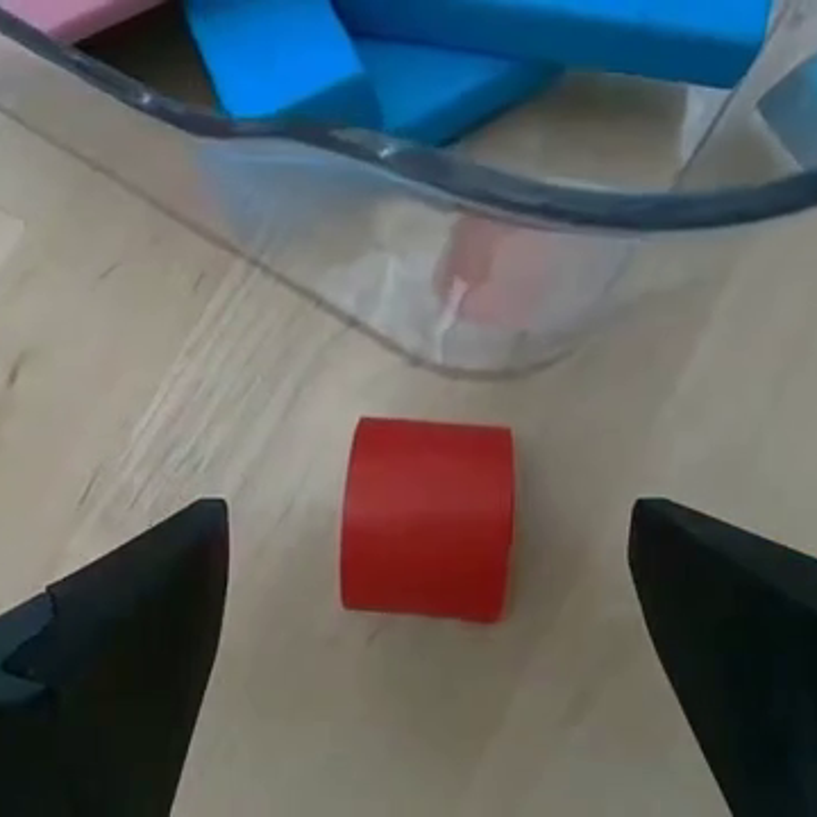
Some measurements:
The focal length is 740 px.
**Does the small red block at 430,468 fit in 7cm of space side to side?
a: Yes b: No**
a

